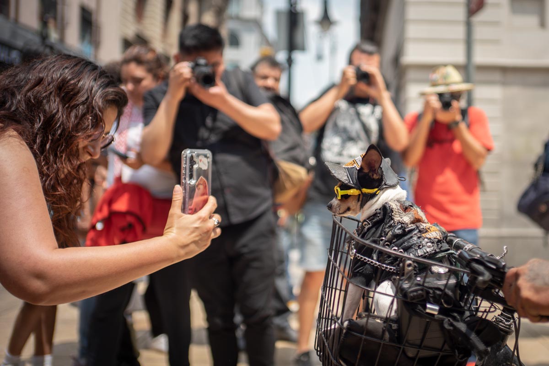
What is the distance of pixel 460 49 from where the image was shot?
8781mm

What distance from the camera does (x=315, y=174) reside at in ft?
12.6

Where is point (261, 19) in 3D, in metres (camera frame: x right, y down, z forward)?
(-1.77, -21.42, 65.38)

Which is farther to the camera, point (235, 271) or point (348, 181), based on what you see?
point (235, 271)

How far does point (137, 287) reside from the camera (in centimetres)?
630

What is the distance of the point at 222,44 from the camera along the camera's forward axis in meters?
3.01

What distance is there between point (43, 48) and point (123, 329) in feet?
14.8

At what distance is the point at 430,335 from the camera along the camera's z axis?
1295mm

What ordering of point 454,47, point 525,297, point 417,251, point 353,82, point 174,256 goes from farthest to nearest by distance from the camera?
point 454,47, point 353,82, point 174,256, point 417,251, point 525,297

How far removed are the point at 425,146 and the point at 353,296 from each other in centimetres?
240

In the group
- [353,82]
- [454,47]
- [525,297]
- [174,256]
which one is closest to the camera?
[525,297]

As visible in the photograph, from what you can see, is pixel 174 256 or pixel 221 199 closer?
pixel 174 256

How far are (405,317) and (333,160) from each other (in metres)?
2.43

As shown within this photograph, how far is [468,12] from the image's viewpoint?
5.49 metres

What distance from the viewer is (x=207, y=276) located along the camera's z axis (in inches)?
112

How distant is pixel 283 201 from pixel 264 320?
894 mm

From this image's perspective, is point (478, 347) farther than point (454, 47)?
No

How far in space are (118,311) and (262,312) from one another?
0.85m

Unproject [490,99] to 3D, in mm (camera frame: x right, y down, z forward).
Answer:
(3690, -1436, 8516)

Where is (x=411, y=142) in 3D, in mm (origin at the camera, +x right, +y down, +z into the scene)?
(980, -291, 3572)

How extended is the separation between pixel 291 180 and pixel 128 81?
1297mm

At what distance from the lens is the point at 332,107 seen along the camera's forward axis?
3.77m

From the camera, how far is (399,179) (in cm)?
168
